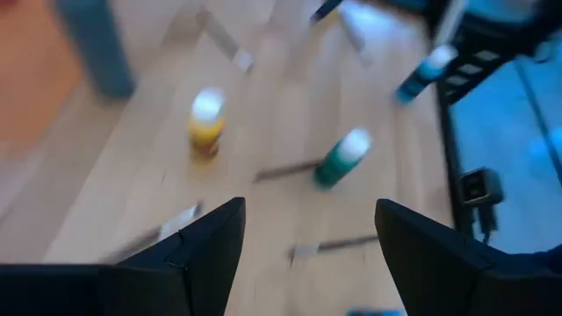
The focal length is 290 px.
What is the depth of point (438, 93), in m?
0.53
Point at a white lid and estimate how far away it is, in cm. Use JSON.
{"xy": [354, 147], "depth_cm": 30.1}
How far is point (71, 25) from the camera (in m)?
0.25
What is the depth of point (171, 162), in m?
0.34
